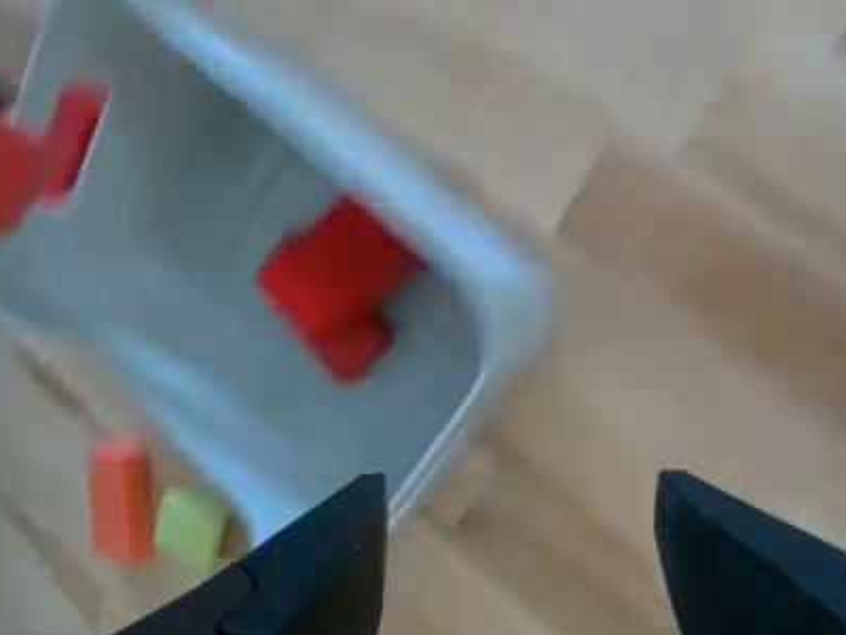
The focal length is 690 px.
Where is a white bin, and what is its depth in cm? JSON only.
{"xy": [227, 151], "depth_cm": 30.0}
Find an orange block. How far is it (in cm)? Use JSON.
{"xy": [119, 458], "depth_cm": 35.2}
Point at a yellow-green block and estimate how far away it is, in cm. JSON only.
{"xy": [193, 519], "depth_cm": 33.3}
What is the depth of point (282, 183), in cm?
29.1
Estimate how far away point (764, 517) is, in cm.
8.7
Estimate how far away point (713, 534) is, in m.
0.08
